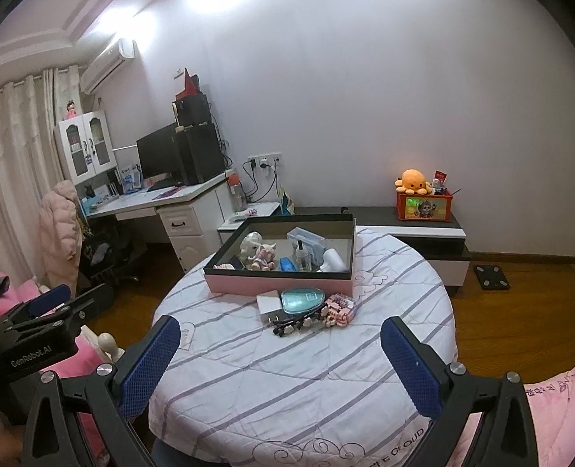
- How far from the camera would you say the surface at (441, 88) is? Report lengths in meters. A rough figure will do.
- The camera is 1.01 meters from the surface at (441, 88).
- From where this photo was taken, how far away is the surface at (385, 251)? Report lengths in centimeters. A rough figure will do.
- Looks like 49 centimeters.
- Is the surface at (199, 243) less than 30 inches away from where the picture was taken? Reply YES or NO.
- NO
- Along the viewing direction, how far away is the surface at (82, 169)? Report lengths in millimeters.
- About 1661 millimeters.
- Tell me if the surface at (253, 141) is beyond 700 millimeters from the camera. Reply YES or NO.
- YES
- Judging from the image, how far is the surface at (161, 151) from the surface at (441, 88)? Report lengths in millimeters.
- I'd say 1984 millimeters.
